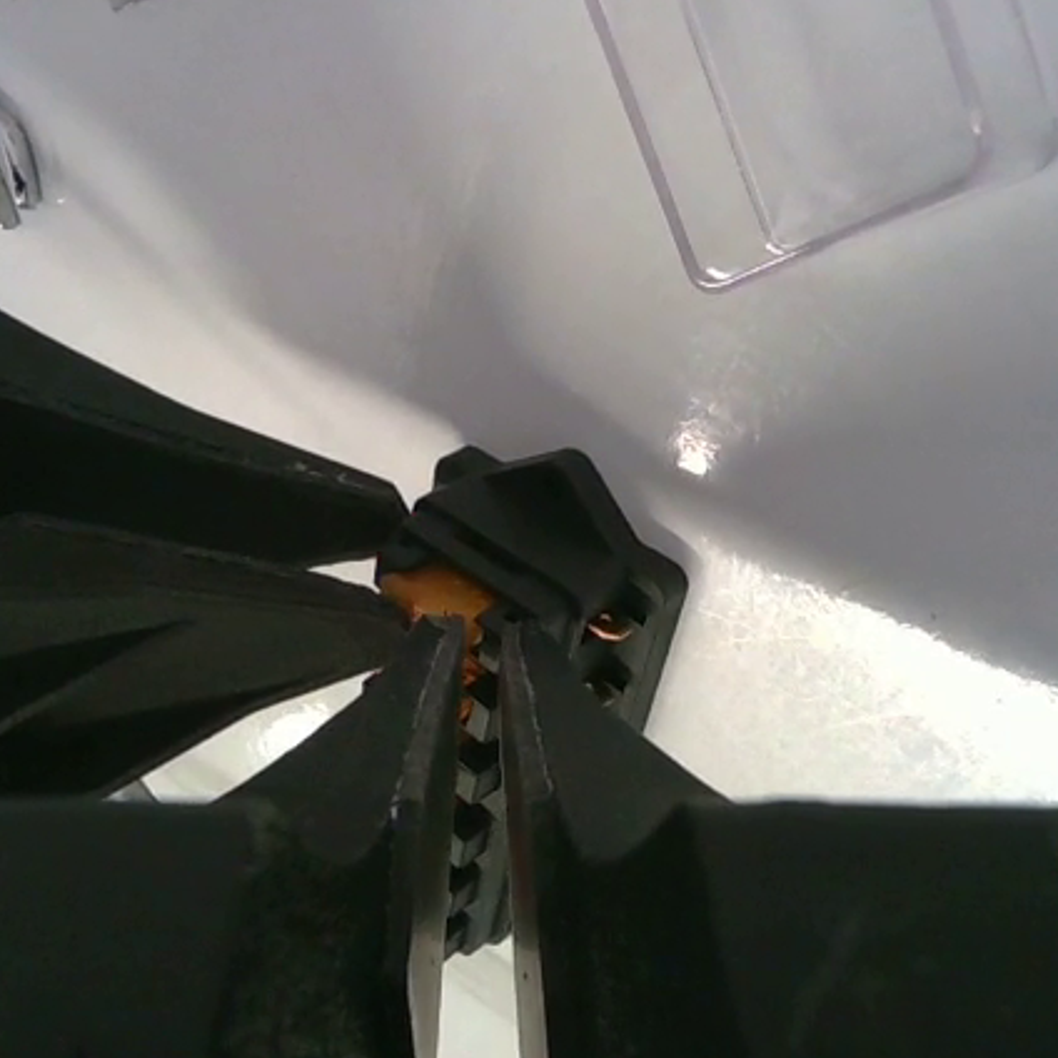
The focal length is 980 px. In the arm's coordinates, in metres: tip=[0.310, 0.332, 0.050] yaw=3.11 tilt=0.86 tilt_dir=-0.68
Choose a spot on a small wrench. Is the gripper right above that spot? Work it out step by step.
Small wrench: pixel (1, 163)
Spot straight below the gripper: (485, 624)
Gap right in the picture ≈ -0.207 m
Gap up in the picture ≈ 0.059 m
Picture right, in the arm's axes = (cos(yaw), sin(yaw)) = (cos(3.11), sin(3.11)) = (-1.000, 0.032)
Picture up, in the arm's axes = (-sin(yaw), cos(yaw)) = (-0.032, -1.000)
Move = gap right × picture right + gap up × picture up = -0.207 × (-1.000, 0.032) + 0.059 × (-0.032, -1.000) = (0.205, -0.066) m
Goal = tip + move = (0.310, 0.332) + (0.205, -0.066) = (0.515, 0.266) m
Length of the move = √(0.205² + (-0.066)²) = 0.215 m
Lined up (within 0.02 m)? 0.215 ≥ 0.02, so no
